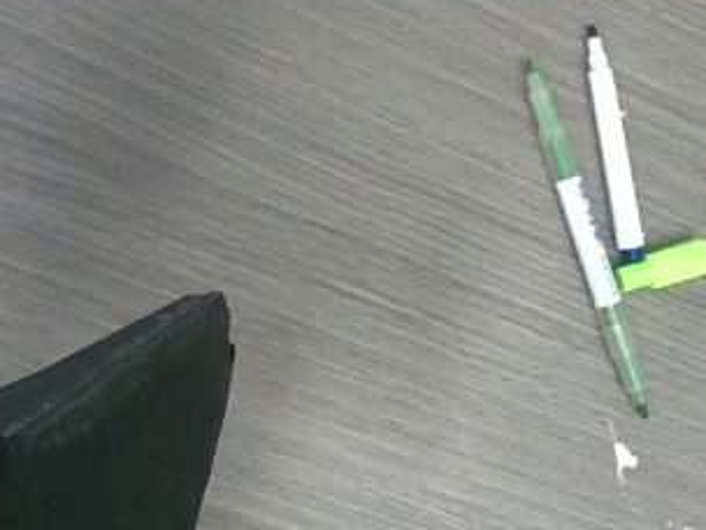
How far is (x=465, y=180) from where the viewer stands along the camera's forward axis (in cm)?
36.0

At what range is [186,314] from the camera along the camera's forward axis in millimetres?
140

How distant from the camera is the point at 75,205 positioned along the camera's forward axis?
0.356 m

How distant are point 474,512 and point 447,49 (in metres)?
0.167

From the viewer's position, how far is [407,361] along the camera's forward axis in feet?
1.186

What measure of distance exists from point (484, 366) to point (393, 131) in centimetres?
9.0

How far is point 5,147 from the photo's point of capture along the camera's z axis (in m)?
0.355

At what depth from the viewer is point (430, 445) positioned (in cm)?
36.3

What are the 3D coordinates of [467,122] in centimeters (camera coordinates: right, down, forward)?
(4.2, -5.2, 35.9)

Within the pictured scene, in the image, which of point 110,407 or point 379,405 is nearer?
point 110,407

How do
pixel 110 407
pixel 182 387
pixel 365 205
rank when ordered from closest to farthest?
pixel 110 407
pixel 182 387
pixel 365 205

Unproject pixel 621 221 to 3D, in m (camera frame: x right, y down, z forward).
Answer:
(0.098, -0.015, 0.356)

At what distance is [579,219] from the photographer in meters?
0.354

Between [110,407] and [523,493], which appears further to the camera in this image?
[523,493]

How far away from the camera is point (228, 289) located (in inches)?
14.11

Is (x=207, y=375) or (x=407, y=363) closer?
(x=207, y=375)

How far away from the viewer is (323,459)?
1.187 feet

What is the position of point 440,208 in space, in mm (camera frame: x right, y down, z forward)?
(32, -20, 360)

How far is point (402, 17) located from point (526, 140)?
0.205ft

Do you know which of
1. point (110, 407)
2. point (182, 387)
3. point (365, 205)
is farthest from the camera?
point (365, 205)

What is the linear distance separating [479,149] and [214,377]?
0.745 feet

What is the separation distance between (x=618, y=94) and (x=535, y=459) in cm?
13.8

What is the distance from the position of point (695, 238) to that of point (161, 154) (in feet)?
0.637
